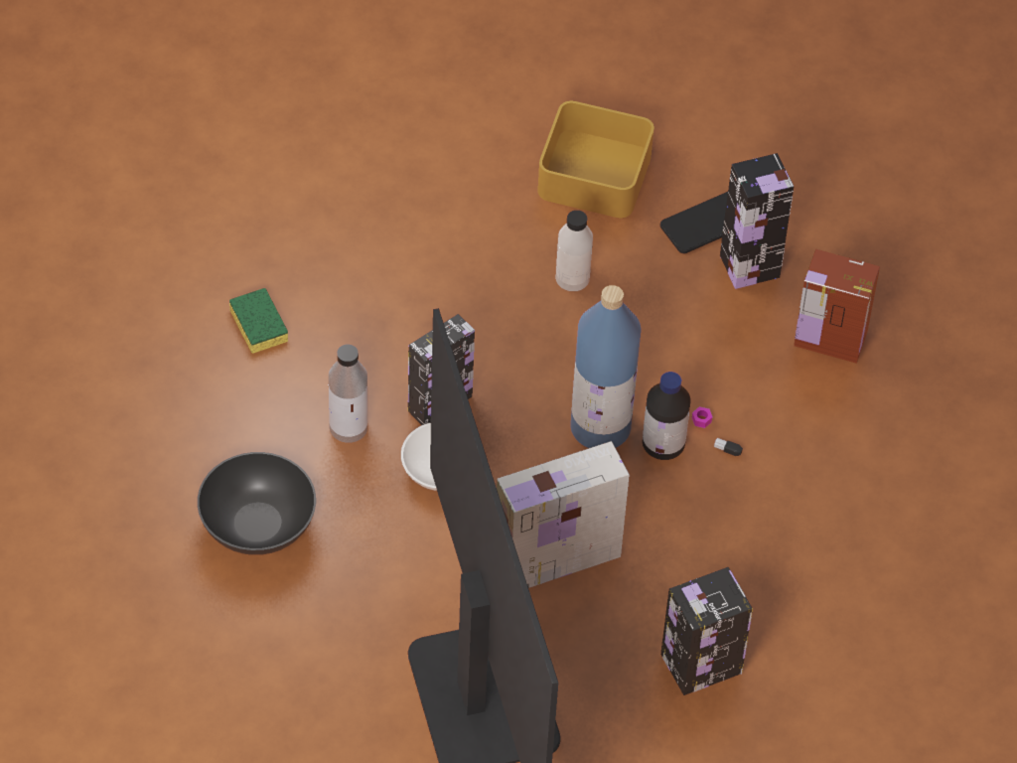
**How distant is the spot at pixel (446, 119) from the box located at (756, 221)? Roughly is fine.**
0.6 meters

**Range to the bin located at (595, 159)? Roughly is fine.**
5.1 meters

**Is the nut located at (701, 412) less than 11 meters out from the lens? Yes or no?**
yes

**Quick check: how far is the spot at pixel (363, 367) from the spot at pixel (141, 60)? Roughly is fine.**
0.8 meters

